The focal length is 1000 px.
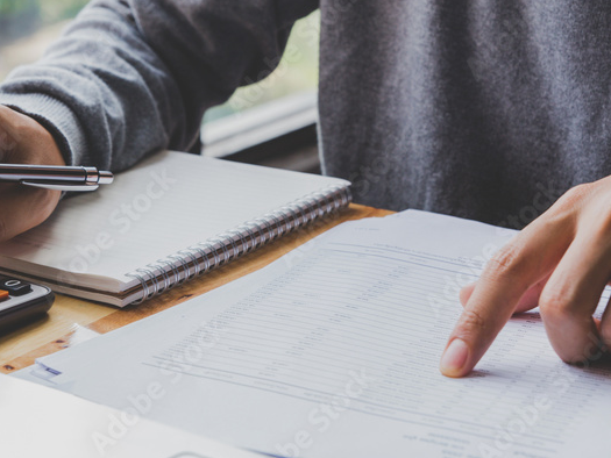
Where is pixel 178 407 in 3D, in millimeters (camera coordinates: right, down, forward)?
(-64, 90, 501)

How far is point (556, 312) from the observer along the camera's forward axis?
566 millimetres

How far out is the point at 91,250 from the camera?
0.69 m

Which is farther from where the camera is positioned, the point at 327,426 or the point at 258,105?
the point at 258,105

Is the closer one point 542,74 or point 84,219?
point 84,219

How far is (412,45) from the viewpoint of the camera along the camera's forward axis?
1061 millimetres

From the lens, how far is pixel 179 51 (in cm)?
103

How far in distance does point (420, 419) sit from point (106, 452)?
161 millimetres

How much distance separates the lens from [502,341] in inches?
23.9

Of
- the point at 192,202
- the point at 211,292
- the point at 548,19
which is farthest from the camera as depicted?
the point at 548,19

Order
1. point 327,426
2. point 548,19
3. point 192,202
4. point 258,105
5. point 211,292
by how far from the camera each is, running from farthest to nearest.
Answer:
point 258,105 > point 548,19 > point 192,202 > point 211,292 > point 327,426

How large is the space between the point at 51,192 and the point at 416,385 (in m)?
0.34

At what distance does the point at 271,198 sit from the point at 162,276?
170 mm

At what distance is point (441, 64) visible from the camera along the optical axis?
3.42ft

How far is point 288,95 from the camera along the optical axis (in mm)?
2016

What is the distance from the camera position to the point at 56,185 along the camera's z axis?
0.71 metres

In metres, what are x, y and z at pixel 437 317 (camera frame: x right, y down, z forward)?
(0.08, 0.05, 0.63)

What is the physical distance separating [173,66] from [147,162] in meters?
0.16

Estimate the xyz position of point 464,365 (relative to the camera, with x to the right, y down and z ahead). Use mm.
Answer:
(86, 74, 552)

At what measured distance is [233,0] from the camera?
1.05 metres

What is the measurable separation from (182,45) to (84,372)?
56cm

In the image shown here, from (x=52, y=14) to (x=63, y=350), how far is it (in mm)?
1025
